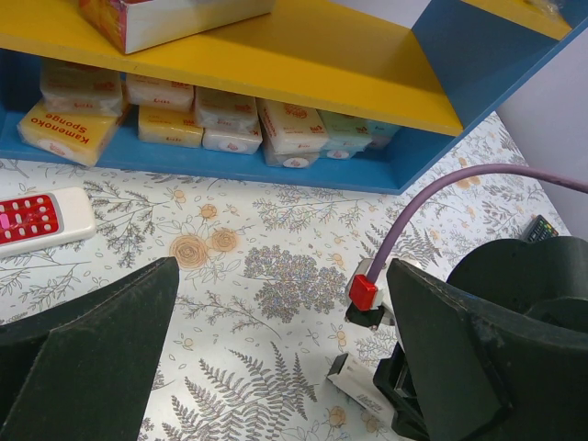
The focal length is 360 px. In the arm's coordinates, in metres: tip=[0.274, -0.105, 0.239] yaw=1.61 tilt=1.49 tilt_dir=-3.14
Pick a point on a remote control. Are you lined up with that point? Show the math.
Remote control: at (39, 220)
Spot straight below the gripper: (187, 374)
Gap right in the picture ≈ -0.153 m
Gap up in the picture ≈ 0.111 m
Picture right, in the arm's axes = (cos(yaw), sin(yaw)) = (cos(1.61), sin(1.61)) = (-0.039, 0.999)
Picture up, in the arm's axes = (-sin(yaw), cos(yaw)) = (-0.999, -0.039)
Move = gap right × picture right + gap up × picture up = -0.153 × (-0.039, 0.999) + 0.111 × (-0.999, -0.039) = (-0.105, -0.157) m
Goal = tip + move = (0.274, -0.105) + (-0.105, -0.157) = (0.169, -0.262) m
Distance to move = √((-0.105)² + (-0.157)²) = 0.189 m
Lined up (within 0.02 m)? 0.189 ≥ 0.02, so no
